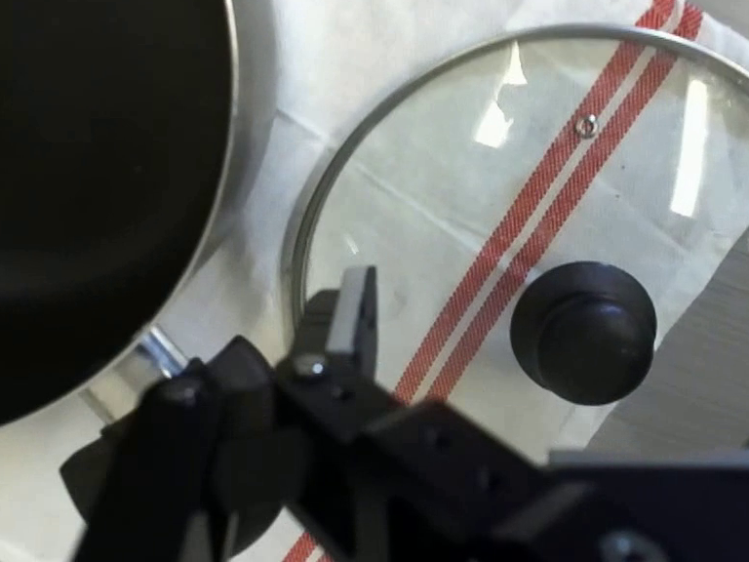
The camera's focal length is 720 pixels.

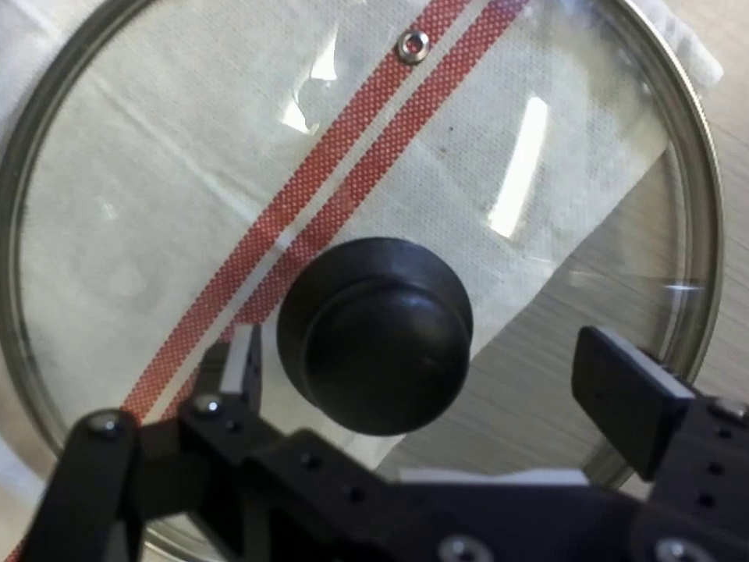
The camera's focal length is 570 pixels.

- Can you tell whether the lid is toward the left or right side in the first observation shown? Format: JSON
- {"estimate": "right"}
